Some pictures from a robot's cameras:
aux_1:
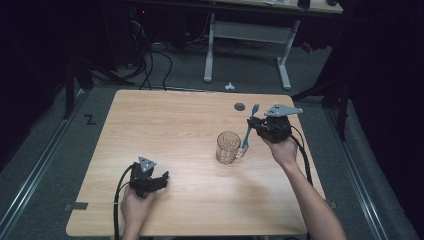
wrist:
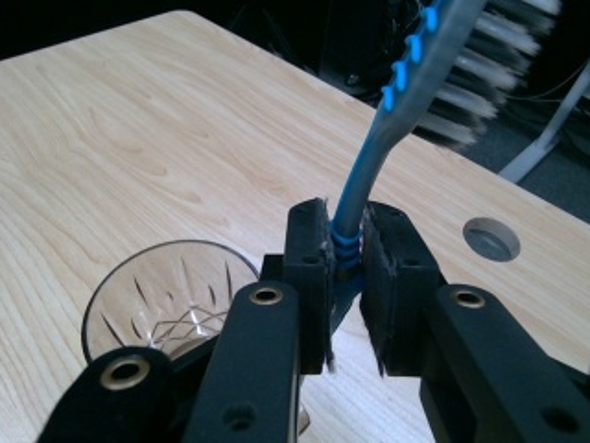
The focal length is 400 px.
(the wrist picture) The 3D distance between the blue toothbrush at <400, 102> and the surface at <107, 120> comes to 41.9 cm.
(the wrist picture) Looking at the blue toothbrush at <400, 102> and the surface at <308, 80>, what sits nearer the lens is the blue toothbrush at <400, 102>.
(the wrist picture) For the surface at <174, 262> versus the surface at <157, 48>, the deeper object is the surface at <157, 48>.
